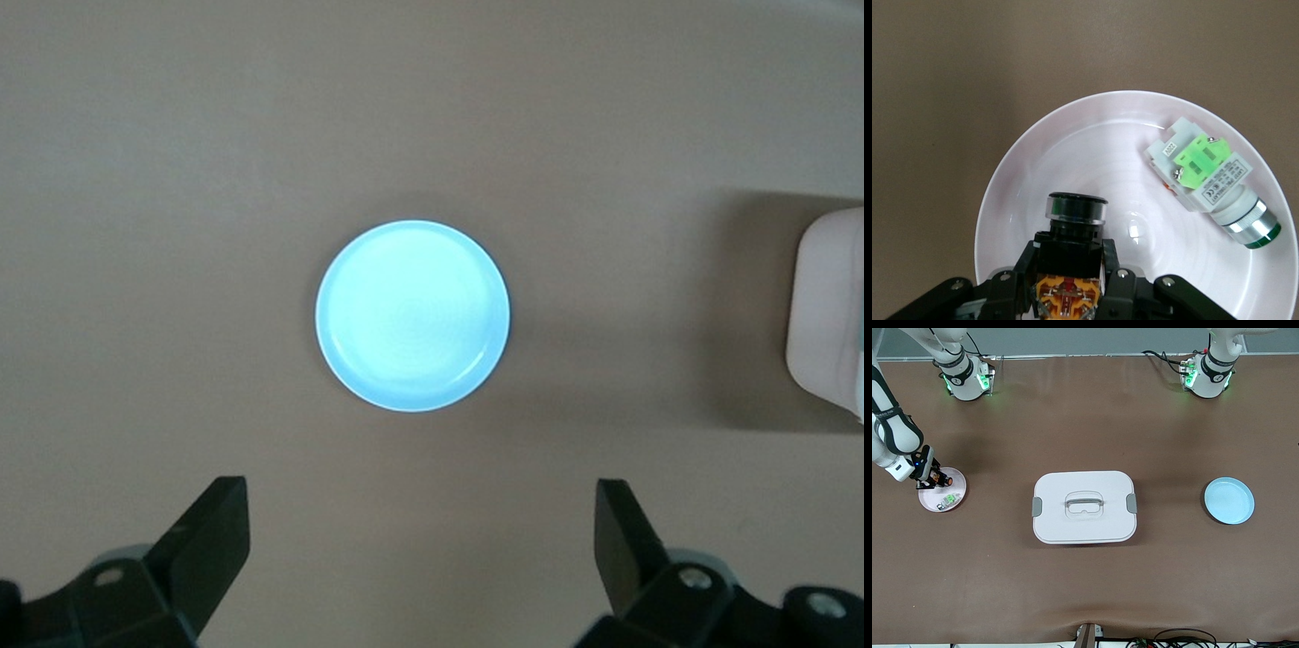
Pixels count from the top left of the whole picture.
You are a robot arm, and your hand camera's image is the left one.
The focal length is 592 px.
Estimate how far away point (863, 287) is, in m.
0.501
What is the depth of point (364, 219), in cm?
57.3
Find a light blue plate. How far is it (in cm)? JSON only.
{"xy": [413, 316], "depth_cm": 58.2}
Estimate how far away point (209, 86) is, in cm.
54.6
